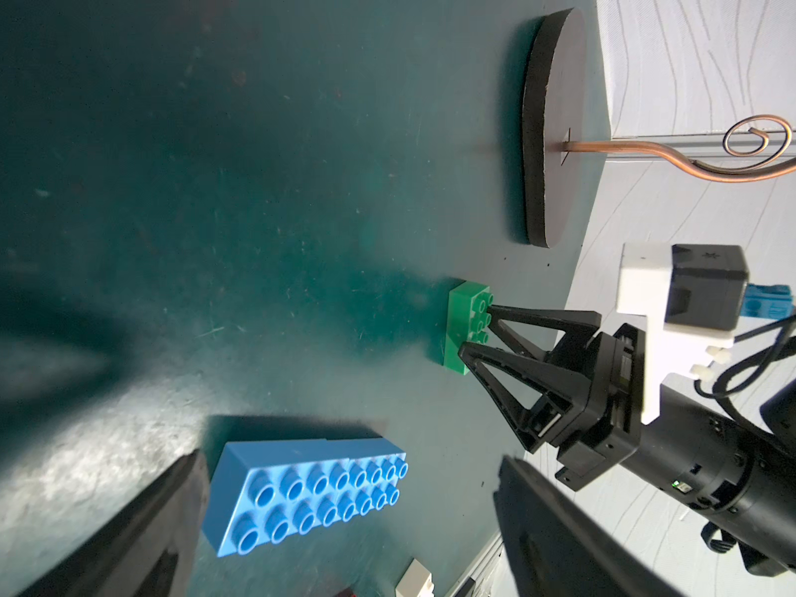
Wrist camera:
[request] Tell me the gap between the fingertips and the green studded plastic brick located at (469, 299). I need it in mm.
[reply] 177 millimetres
[request] left or right for the blue brick located at (286, 488)
[reply] Left
[request] Along the gripper's axis, how far is the blue brick located at (286, 488) ahead of the jaws, in mm?
[reply] 24 millimetres
